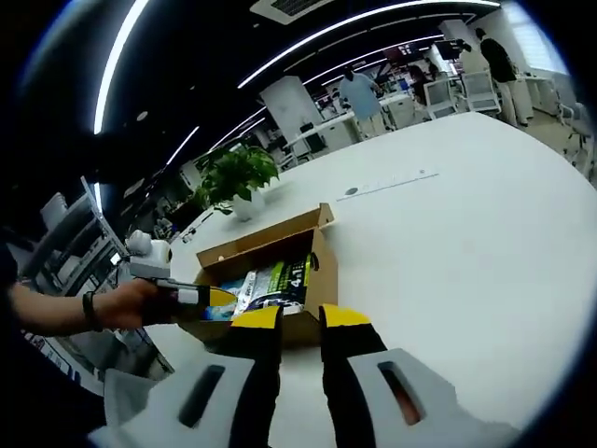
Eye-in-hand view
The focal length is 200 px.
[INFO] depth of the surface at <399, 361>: 4.9 cm.
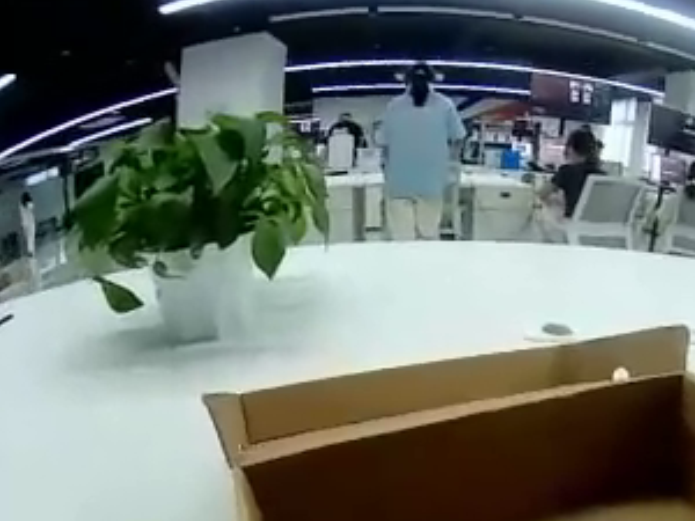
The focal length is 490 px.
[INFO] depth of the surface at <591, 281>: 79.9 cm.
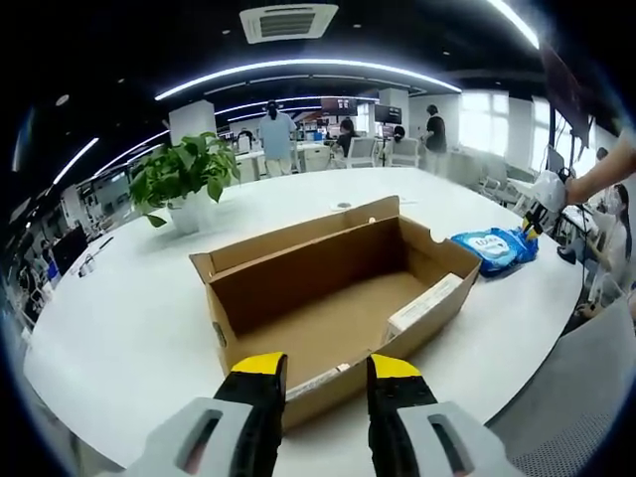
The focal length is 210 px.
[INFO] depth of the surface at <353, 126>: 238.4 cm.
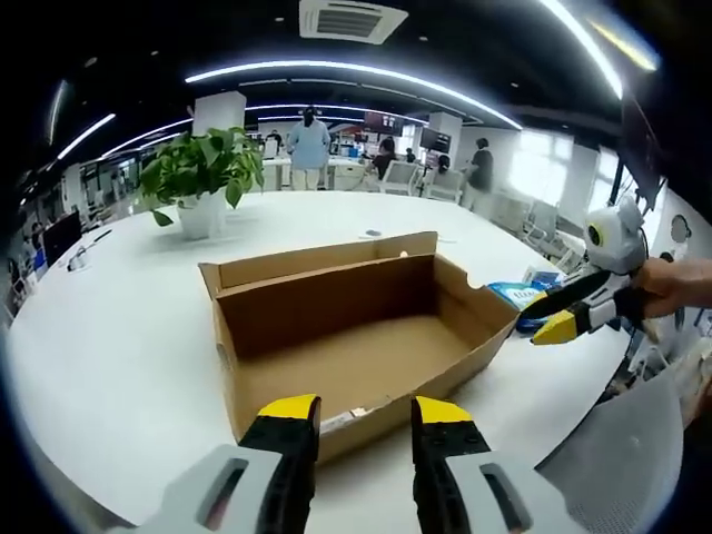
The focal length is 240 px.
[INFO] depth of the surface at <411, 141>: 494.5 cm.
